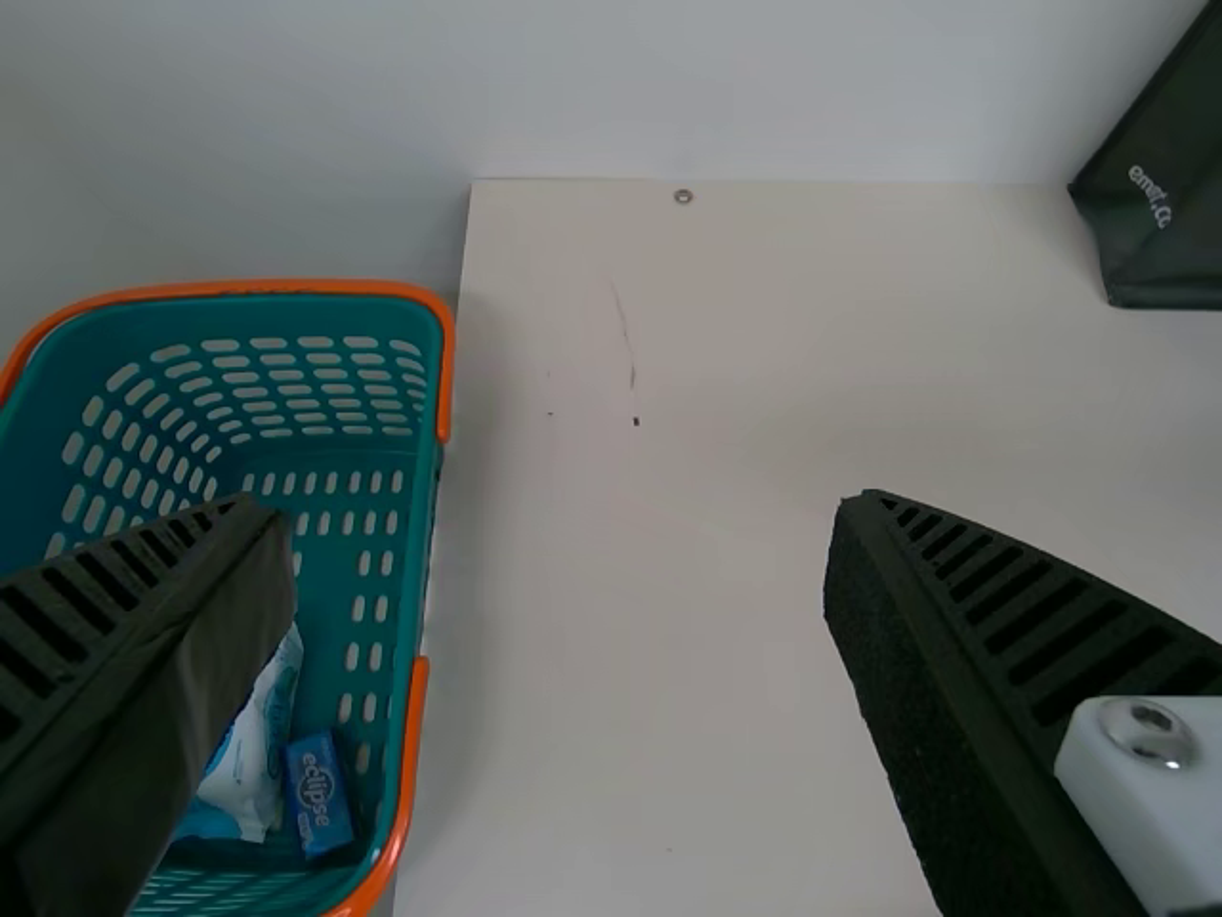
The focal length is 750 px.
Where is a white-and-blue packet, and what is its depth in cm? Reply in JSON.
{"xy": [251, 767], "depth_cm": 48.6}
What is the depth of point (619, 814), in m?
0.395
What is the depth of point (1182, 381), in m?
0.523
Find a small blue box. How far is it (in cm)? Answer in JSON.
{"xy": [321, 795], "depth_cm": 50.2}
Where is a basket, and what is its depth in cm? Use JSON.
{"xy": [251, 291], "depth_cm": 49.9}
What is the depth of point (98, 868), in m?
0.070
